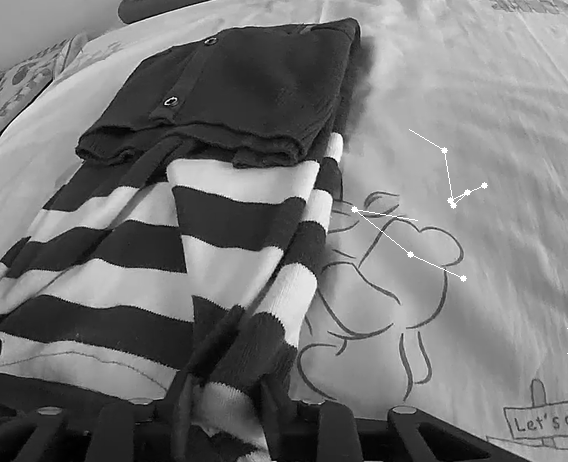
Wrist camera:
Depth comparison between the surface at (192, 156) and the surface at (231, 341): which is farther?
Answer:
The surface at (192, 156).
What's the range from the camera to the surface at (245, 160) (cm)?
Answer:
24.8 centimetres.
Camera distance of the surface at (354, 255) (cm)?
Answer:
21.3 centimetres.
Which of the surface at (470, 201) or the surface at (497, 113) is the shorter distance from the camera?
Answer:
The surface at (470, 201).
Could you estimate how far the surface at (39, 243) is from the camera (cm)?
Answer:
25.2 centimetres.
